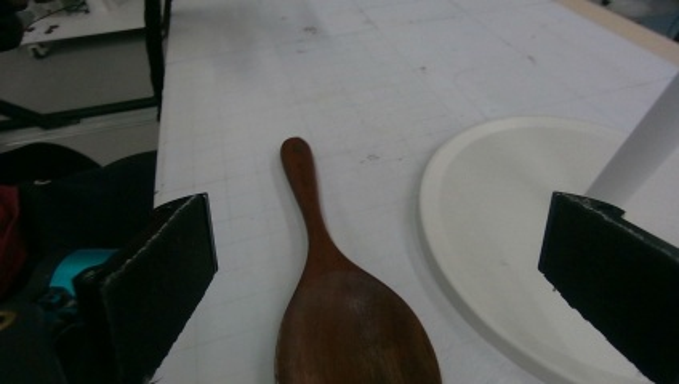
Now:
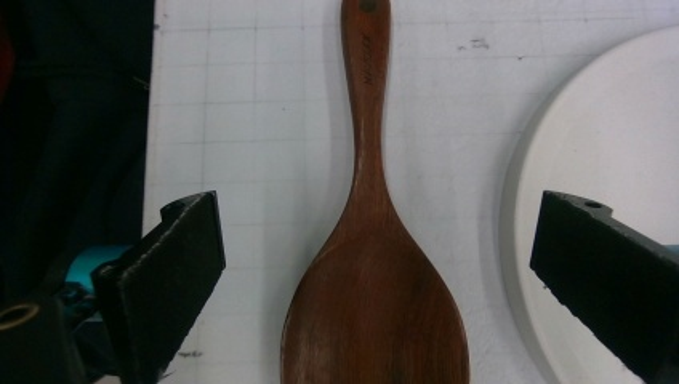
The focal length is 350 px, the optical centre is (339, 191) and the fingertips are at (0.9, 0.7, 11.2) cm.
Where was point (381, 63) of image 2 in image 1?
[312, 174]
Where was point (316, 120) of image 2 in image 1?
[275, 220]
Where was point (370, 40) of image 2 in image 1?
[302, 165]
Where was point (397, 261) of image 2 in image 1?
[358, 287]
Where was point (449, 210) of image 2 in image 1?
[384, 252]
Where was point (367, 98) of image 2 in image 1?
[307, 193]
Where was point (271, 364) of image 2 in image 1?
out of view
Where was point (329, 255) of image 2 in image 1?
[300, 293]
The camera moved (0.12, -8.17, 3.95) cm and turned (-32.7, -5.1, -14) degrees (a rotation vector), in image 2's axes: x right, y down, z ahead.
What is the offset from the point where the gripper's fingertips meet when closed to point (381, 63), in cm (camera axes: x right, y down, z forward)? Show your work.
Match in image 1: (312, 174)
Lens distortion: small
Corrected for the turn = (312, 174) rotated by (32.7, 5.1, 14) degrees = (376, -60)
Shift in y = -60 - 63 = -123 px
Pixels from centre = -60 - 191 = -251 px
Depth = (focal length × move down - pixels from centre × move ahead) / shift = (350 × (-8.17) - (-251) × 3.95) / (-123) = (-2859.5 - (-991.45)) / (-123) = -1868.05 / (-123) = 15.2 cm
Right of the camera = (x - centre x) × depth / focal length = (381 - 339) × 15.2 / 350 = 1.8 cm
Down from the camera = (y - centre y) × depth / focal length = (63 - 191) × 15.2 / 350 = -5.6 cm
From the fingertips = (right, down, depth) - fingertips = (1.8, -5.6, 15.2) - (0.9, 0.7, 11.2) = (0.9, -6.3, 4.0) cm
If I closed now, would that point be between the fingertips? no
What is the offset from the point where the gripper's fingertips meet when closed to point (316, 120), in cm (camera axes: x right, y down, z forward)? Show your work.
Match in image 1: (275, 220)
Lens distortion: small
Corrected for the turn = (275, 220) rotated by (32.7, 5.1, 14) degrees = (322, -7)
Shift in y = -7 - 120 = -127 px
Pixels from centre = -7 - 191 = -198 px
Depth = (focal length × move down - pixels from centre × move ahead) / shift = (350 × (-8.17) - (-198) × 3.95) / (-127) = (-2859.5 - (-782.1)) / (-127) = -2077.4 / (-127) = 16.4 cm
Right of the camera = (x - centre x) × depth / focal length = (316 - 339) × 16.4 / 350 = -1.1 cm
Down from the camera = (y - centre y) × depth / focal length = (120 - 191) × 16.4 / 350 = -3.3 cm
From the fingertips = (right, down, depth) - fingertips = (-1.1, -3.3, 16.4) - (0.9, 0.7, 11.2) = (-2.0, -4.0, 5.2) cm
If I closed now, would that point be between the fingertips? no
